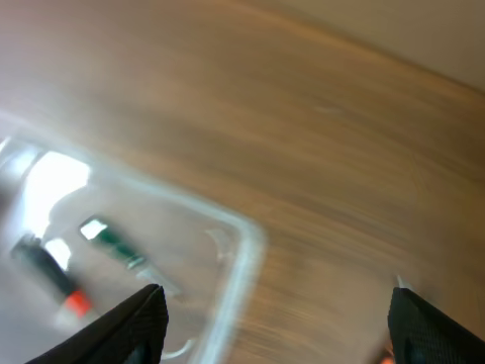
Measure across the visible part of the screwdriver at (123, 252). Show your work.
True size ≈ 12.5 cm
Edges: (85, 221), (175, 294)
Size in the image = √((175 - 85)² + (294 - 221)²) = 116 px
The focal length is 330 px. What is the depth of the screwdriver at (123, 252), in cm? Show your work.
Depth = focal length × true size / size in the image = 330 × 12.5 / 116 = 35.6 cm
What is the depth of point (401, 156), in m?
0.419
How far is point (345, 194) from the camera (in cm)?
40.0
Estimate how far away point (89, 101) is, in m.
0.369
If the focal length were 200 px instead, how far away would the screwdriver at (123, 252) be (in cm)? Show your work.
Depth = focal length × true size / size in the image = 200 × 12.5 / 116 = 21.6 cm
